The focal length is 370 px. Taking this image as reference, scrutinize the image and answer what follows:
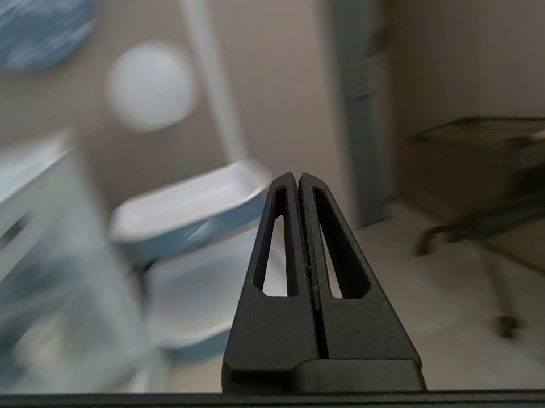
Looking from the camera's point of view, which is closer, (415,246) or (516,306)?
(516,306)

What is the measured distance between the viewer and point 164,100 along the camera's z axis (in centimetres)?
85.3

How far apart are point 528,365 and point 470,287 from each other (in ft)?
1.60

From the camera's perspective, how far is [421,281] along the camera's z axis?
83.01 inches

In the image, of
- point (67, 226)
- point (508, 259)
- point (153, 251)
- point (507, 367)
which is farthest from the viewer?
point (508, 259)

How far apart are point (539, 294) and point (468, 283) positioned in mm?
318

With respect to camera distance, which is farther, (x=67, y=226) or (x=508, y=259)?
(x=508, y=259)

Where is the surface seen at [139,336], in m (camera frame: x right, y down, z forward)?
(-0.242, 0.240, 0.664)

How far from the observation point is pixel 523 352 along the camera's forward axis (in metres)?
1.63

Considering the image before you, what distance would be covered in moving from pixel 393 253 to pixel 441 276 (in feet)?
1.12

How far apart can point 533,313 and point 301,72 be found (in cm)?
161.1

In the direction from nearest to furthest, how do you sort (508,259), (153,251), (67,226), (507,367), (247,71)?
(67,226)
(153,251)
(247,71)
(507,367)
(508,259)

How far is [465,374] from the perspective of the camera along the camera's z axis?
1.57 metres

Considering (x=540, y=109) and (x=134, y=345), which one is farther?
(x=540, y=109)

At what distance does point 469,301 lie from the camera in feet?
6.27

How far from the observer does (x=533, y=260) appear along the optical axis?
2.03 meters

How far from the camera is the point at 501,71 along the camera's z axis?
72.16 inches

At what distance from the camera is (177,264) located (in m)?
1.02

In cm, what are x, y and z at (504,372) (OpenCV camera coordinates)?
(96.9, 70.7, 155.2)

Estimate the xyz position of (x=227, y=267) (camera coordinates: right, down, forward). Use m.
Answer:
(-0.120, 0.169, 0.979)

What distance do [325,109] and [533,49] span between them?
1115 mm

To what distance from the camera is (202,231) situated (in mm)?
753

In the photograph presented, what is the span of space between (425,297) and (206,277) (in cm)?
147.0
